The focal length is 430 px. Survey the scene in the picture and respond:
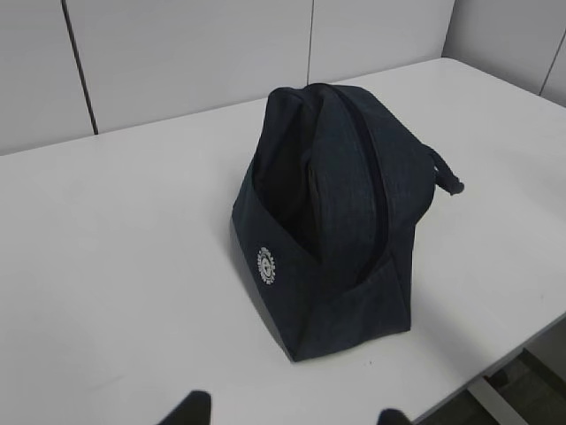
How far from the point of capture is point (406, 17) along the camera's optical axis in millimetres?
765

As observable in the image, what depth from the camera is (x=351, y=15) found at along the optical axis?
27.64 inches

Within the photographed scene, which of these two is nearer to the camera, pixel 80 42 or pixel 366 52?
pixel 80 42

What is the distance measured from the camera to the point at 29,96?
54.2 centimetres

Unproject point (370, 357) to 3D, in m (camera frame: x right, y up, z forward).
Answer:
(0.074, -0.136, 0.381)

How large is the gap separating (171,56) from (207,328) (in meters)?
0.394

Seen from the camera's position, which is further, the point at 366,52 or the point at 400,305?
the point at 366,52

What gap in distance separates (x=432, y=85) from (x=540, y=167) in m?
0.241

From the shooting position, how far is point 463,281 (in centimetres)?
45.6

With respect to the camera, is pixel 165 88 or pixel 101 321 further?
pixel 165 88

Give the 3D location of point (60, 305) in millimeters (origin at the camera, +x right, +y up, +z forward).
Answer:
(-205, -95, 401)

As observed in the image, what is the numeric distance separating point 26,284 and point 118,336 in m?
0.110

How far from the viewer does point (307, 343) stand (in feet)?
1.159

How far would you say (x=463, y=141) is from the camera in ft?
2.100

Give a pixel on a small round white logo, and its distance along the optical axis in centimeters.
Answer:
(266,264), 38.0 centimeters

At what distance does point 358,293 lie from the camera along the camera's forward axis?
34.9 cm

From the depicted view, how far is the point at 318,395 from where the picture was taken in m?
0.354

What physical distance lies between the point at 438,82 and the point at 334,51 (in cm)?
19.5
